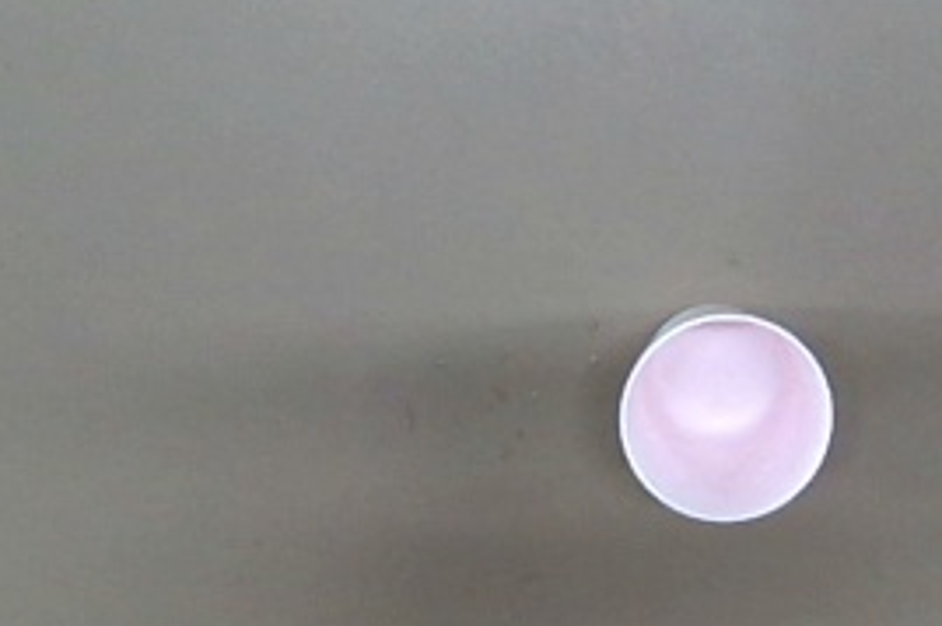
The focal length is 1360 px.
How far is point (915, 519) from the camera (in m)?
0.580
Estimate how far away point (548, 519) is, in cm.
58.1
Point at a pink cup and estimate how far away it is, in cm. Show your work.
Position in the image: (723, 403)
Edges: (621, 414), (831, 414)
Size in pixels = 831 − 621 = 210 px
Real size ≈ 8.4 cm
Distance = focal length × real size ÷ size in pixels = 1360 × 8.4 ÷ 210 = 54.4 cm
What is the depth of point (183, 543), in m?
0.584
